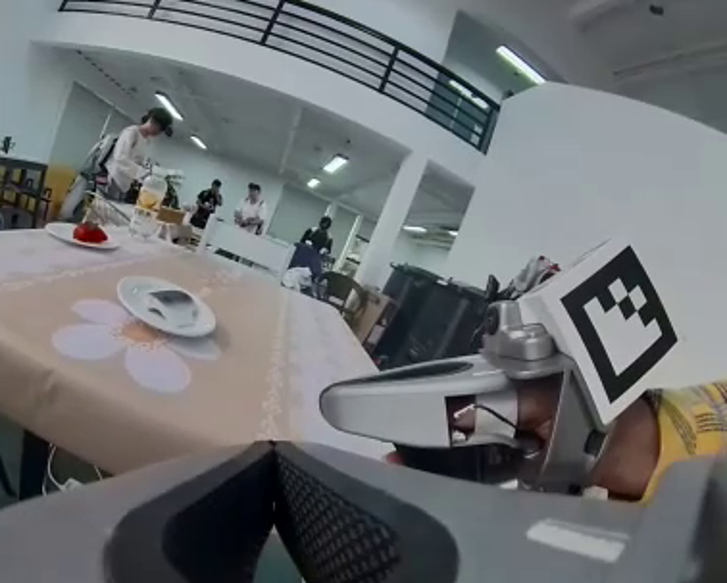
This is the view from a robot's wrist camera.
What's the camera depth reading for point (362, 87)? 3.06 m.
Guess how far point (401, 406) is from the lens. 0.14 m.
Please report the distance between the lens and point (52, 176). 2.37 m.
